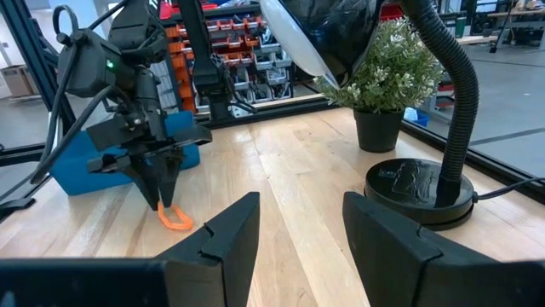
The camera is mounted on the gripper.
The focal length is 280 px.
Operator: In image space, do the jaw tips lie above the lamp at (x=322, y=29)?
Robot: No.
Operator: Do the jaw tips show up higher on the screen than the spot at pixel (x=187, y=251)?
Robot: Yes.
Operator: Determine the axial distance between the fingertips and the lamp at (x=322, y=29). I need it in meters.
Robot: Estimated 0.138 metres.
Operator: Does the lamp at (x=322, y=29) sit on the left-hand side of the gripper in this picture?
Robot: no
